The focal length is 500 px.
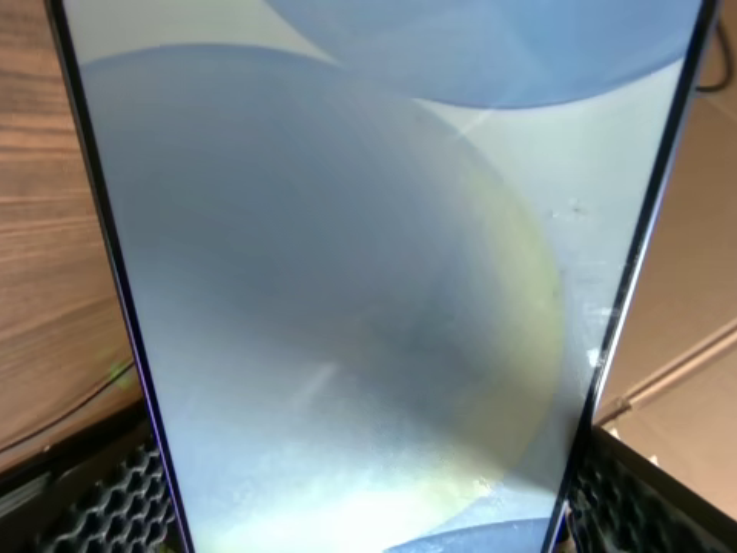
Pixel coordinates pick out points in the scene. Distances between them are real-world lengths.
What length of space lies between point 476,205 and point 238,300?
3.7 cm

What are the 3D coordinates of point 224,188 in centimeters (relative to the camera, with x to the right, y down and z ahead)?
(-1.9, -1.2, 6.7)

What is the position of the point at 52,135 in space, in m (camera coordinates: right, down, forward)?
(-0.127, -0.057, 0.197)

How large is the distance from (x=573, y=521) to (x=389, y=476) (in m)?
0.03

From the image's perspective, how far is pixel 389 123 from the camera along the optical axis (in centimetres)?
6.5

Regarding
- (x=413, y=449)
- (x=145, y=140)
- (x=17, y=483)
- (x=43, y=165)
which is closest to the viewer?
(x=145, y=140)

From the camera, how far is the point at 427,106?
0.211 ft

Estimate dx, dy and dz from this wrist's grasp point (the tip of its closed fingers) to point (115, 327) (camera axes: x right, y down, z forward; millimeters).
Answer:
(-176, 3, 253)

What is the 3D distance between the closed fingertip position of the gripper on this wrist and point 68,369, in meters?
0.32

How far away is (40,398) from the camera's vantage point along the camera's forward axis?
0.34m

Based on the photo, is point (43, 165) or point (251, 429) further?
point (43, 165)

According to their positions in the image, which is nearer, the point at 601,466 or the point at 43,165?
the point at 601,466

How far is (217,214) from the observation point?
0.07 meters

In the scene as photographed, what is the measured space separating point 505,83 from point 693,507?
0.06 metres

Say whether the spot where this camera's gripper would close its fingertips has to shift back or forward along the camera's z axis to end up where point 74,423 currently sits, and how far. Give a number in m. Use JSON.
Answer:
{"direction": "forward", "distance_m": 0.316}

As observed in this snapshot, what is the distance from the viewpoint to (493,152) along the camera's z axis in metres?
0.07

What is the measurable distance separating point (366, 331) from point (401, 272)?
0.01 meters

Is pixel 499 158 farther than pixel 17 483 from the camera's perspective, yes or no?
No

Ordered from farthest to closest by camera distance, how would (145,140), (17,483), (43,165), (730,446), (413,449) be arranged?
1. (730,446)
2. (17,483)
3. (43,165)
4. (413,449)
5. (145,140)

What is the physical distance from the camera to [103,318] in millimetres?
327

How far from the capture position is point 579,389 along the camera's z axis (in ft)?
0.26

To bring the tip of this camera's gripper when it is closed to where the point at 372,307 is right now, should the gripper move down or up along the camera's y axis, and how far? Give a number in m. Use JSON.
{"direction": "up", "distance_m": 0.029}

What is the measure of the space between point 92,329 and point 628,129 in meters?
0.35

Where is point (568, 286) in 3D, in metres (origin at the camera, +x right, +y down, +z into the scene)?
(0.029, 0.001, 0.073)

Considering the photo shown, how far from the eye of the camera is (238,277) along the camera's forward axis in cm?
7.2

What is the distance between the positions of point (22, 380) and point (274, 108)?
1.097 ft

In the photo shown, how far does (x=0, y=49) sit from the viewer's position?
159mm
